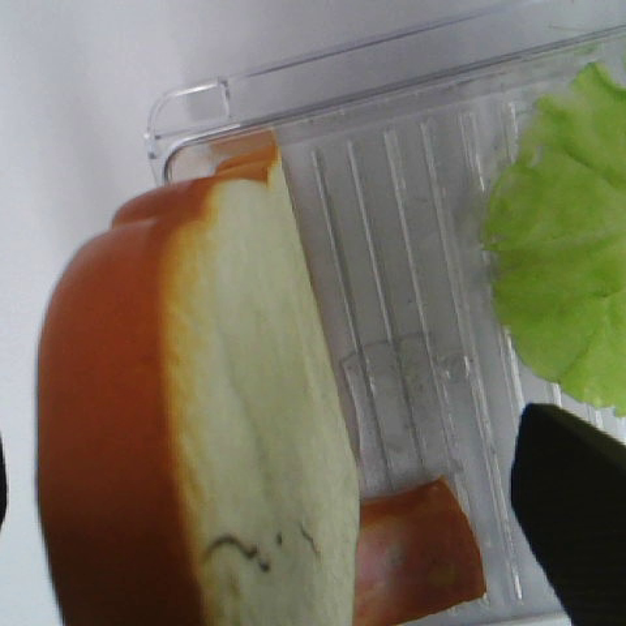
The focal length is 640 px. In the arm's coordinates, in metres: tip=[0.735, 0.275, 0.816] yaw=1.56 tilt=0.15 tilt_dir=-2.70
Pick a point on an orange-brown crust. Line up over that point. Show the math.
Orange-brown crust: at (108, 496)
Spot straight below the gripper: (258, 453)
Error right in the picture: about -0.015 m
Error up in the picture: about 0.019 m, after correcting for the viewing angle (in raw pixels, the point is below the landing spot)
Picture right, in the arm's axes = (cos(yaw), sin(yaw)) = (cos(1.56), sin(1.56)) = (0.011, 1.000)
Picture up, in the arm's axes = (-sin(yaw), cos(yaw)) = (-1.000, 0.011)
Move = error right * picture right + error up * picture up = -0.015 * (0.011, 1.000) + 0.019 * (-1.000, 0.011) = (-0.019, -0.015) m
Target = tip + move = (0.735, 0.275) + (-0.019, -0.015) = (0.716, 0.260) m
Length of the move = sqrt((-0.019)^2 + (-0.015)^2) = 0.024 m
Lined up before the move (within 0.02 m)? 0.024 >= 0.02, so no
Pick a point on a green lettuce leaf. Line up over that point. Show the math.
Green lettuce leaf: at (581, 227)
Spot straight below the gripper: (258, 453)
Error right in the picture: about 0.084 m
Error up in the picture: about 0.035 m
Picture right, in the arm's axes = (cos(yaw), sin(yaw)) = (cos(1.56), sin(1.56)) = (0.011, 1.000)
Picture up, in the arm's axes = (-sin(yaw), cos(yaw)) = (-1.000, 0.011)
Move = error right * picture right + error up * picture up = 0.084 * (0.011, 1.000) + 0.035 * (-1.000, 0.011) = (-0.034, 0.084) m
Target = tip + move = (0.735, 0.275) + (-0.034, 0.084) = (0.701, 0.359) m
Length of the move = sqrt((-0.034)^2 + 0.084^2) = 0.091 m
Lined up before the move (within 0.02 m)? 0.091 >= 0.02, so no
